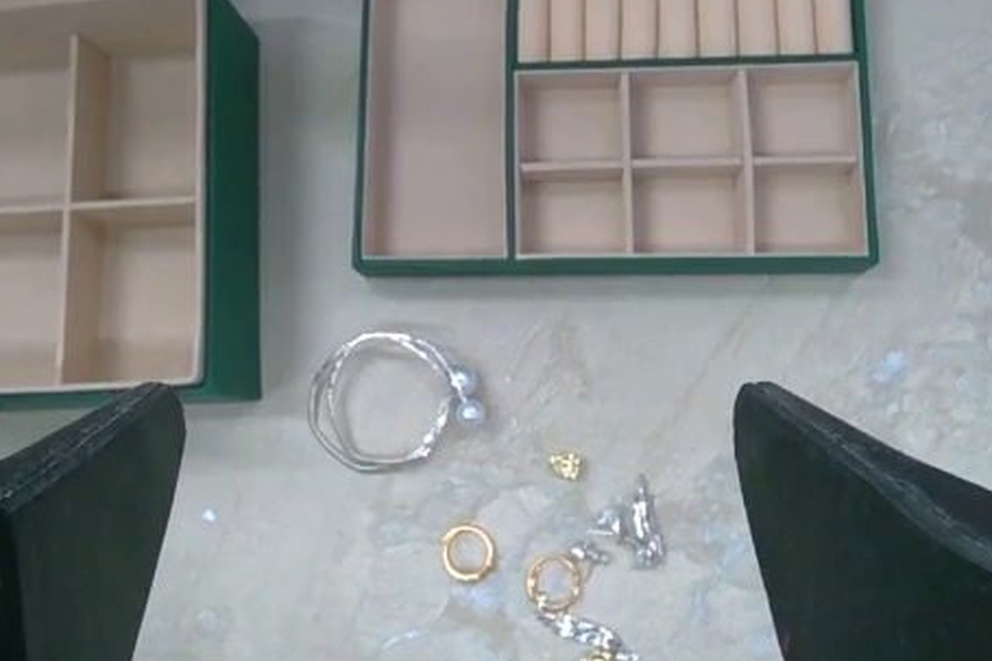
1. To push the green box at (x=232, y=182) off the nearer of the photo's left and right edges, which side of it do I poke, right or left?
right
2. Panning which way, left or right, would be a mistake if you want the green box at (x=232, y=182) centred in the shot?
right
